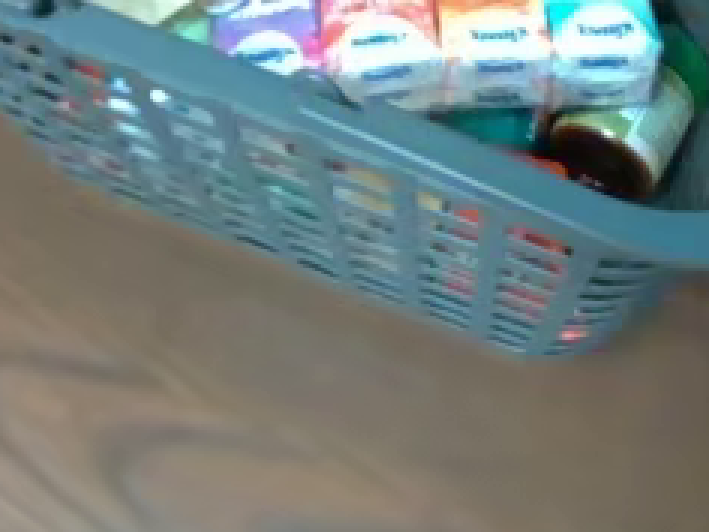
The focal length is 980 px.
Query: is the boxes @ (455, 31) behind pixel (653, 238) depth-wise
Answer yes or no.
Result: Yes.
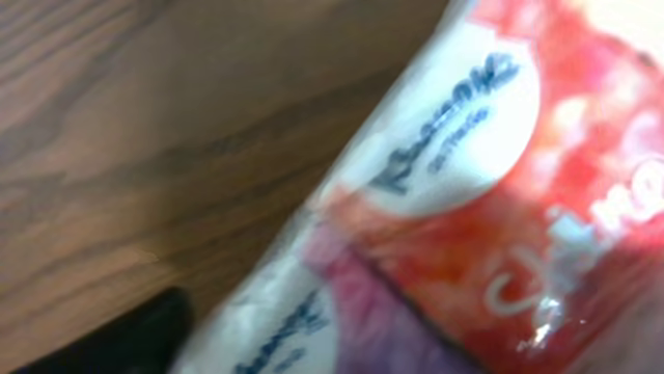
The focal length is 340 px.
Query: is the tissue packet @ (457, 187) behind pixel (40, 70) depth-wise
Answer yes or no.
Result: No.
